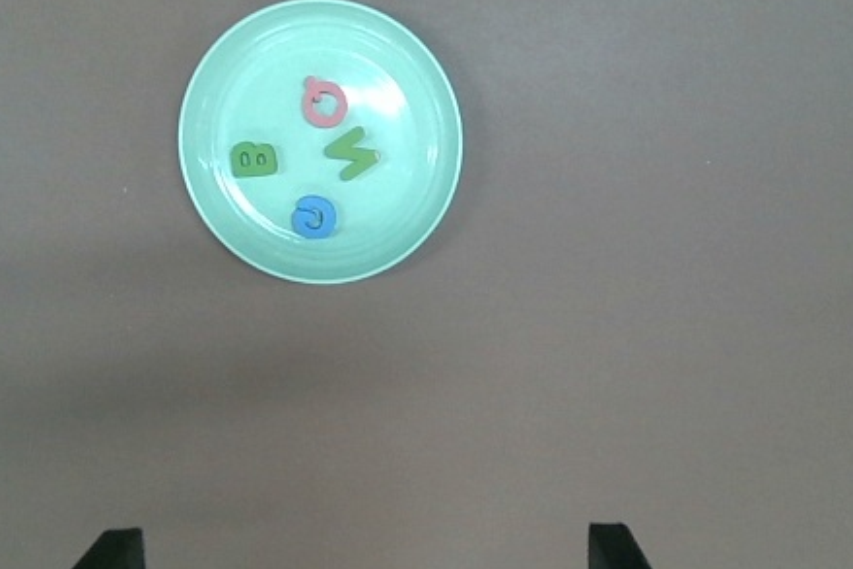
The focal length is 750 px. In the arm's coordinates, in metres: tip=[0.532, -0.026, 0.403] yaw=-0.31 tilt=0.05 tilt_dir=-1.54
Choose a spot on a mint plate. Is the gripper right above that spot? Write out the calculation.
Mint plate: at (232, 90)
Spot straight below the gripper: (387, 261)
Error right in the picture ≈ -0.109 m
Error up in the picture ≈ 0.124 m
Picture right, in the arm's axes = (cos(yaw), sin(yaw)) = (cos(-0.31), sin(-0.31)) = (0.952, -0.305)
Picture up, in the arm's axes = (-sin(yaw), cos(yaw)) = (0.305, 0.952)
Move = error right · picture right + error up · picture up = -0.109 · (0.952, -0.305) + 0.124 · (0.305, 0.952) = (-0.066, 0.151) m
Goal = tip + move = (0.532, -0.026) + (-0.066, 0.151) = (0.466, 0.125) m
Distance to move = √((-0.066)² + 0.151²) = 0.165 m
Lined up (within 0.02 m)? 0.165 ≥ 0.02, so no
